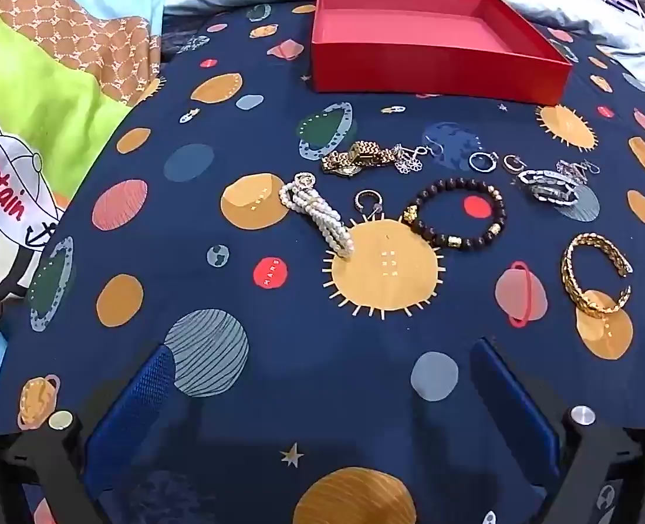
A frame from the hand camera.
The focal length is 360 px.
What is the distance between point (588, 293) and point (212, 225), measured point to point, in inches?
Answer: about 9.6 in
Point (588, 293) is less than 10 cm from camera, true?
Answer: no
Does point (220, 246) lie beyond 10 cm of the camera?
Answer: yes
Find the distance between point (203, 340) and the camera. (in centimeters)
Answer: about 18.0 cm
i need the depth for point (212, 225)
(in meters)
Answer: about 0.220 m
